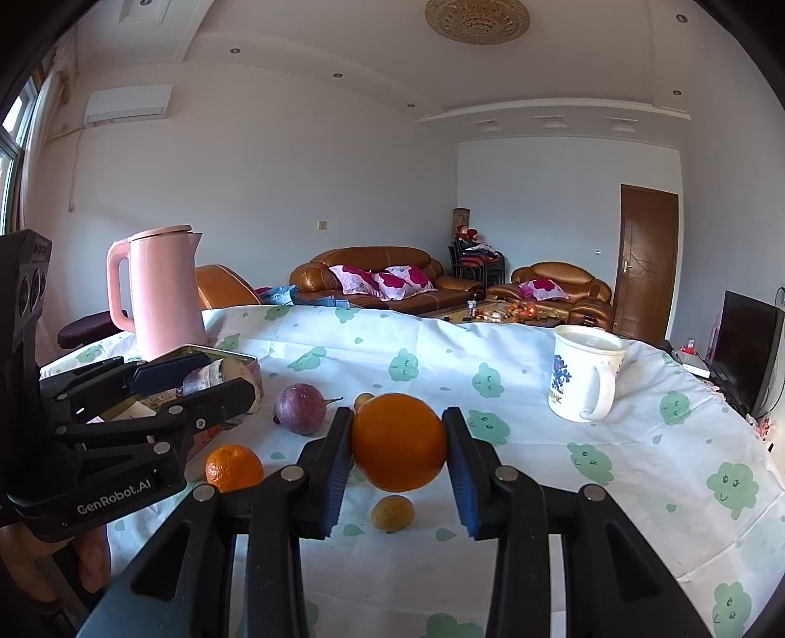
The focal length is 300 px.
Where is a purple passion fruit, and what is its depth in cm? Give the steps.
Position in the image: (300, 409)
Edge pixels: (277, 398), (325, 418)
Span in pixels = sqrt((325 - 277)**2 + (418 - 398)**2) = 52 px
Physical span ~ 4.9 cm
Distance from the camera = focal length * physical span / span in pixels = 300 * 4.9 / 52 = 28.3 cm
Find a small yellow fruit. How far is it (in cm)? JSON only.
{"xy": [391, 513], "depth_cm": 17.3}
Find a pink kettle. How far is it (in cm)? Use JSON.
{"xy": [162, 290], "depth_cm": 37.0}
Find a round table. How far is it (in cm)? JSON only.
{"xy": [638, 466], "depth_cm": 20.5}
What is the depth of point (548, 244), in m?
3.678
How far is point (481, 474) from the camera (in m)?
0.077
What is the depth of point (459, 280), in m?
3.633
